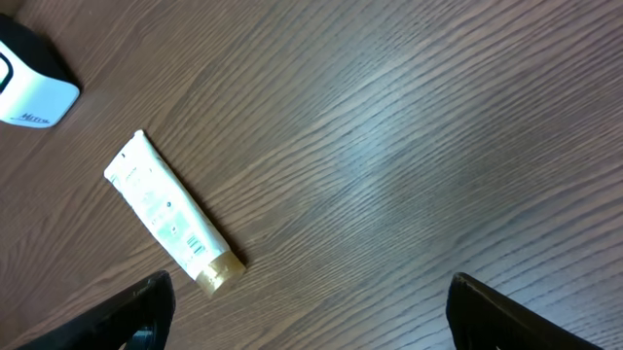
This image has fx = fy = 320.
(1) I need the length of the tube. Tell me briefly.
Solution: Probably 21.2 cm.
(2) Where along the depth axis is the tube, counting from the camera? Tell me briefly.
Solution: 36.6 cm or so.
